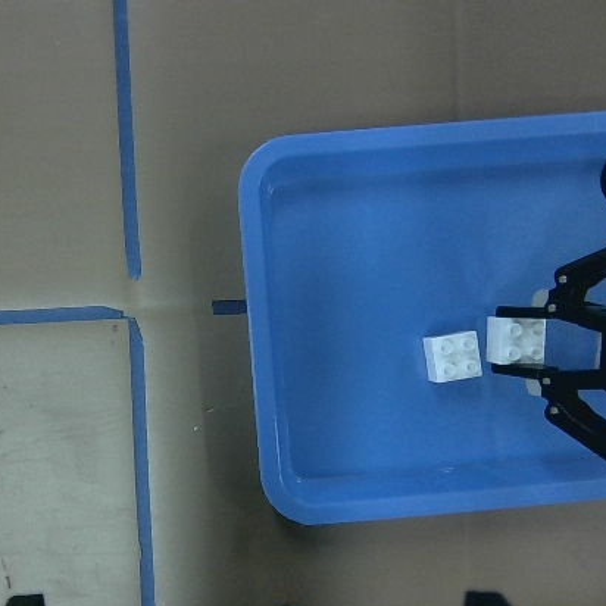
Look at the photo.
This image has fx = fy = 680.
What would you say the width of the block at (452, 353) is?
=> 3.6 centimeters
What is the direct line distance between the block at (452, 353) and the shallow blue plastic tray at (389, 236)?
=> 9.5 centimeters
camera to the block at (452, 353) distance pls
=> 47.9 centimeters
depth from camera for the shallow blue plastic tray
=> 49.3 centimeters
